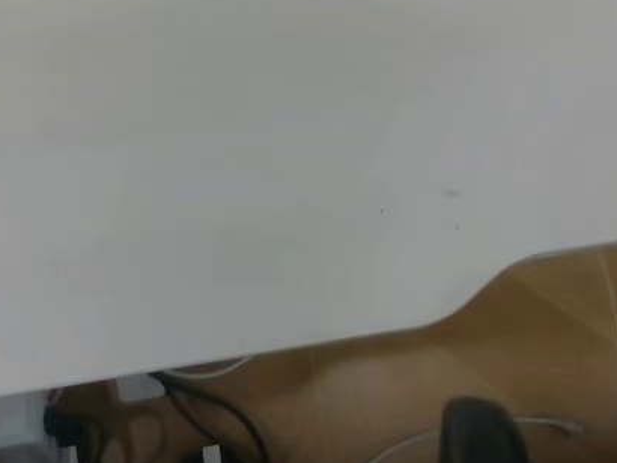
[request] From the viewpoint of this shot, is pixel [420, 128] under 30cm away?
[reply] nope
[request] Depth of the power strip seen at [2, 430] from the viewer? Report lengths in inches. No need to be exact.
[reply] Maybe 42in.
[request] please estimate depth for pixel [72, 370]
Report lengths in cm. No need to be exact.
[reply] It's roughly 44cm from the lens.
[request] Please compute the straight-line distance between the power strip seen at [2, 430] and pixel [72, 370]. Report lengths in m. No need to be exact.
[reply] Roughly 0.69m in a straight line.
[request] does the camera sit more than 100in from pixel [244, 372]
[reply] nope
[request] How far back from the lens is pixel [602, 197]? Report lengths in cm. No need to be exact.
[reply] I'd say 45cm.
